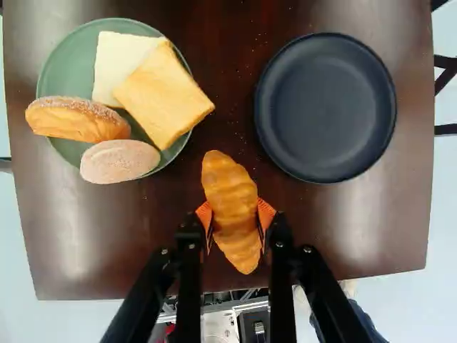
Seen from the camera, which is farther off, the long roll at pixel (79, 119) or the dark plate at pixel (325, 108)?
The dark plate is the more distant one.

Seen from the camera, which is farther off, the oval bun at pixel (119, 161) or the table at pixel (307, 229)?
The table is the more distant one.

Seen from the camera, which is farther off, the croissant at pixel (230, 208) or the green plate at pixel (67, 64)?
The green plate is the more distant one.

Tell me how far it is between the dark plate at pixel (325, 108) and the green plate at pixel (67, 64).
roughly 0.444 meters

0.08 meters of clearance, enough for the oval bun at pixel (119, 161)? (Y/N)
Y

